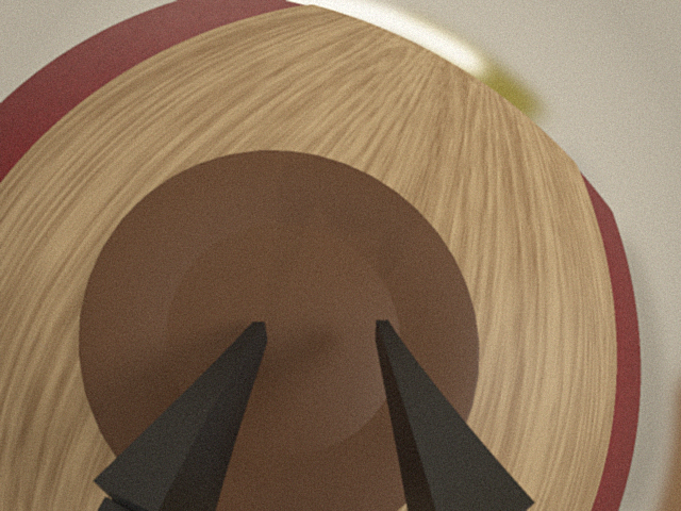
distance camera to the spot at (173, 178):
13.8 cm
depth to the plate at (314, 305):
14.7 cm
farther from lens, the spot at (420, 88) or the spot at (480, 261):
the spot at (420, 88)
depth of the spot at (258, 84):
22.9 cm
sensor-to-spot at (365, 131) distance:
23.4 cm
the spot at (371, 197) distance from viewpoint:
17.7 cm
depth of the spot at (156, 133):
17.1 cm
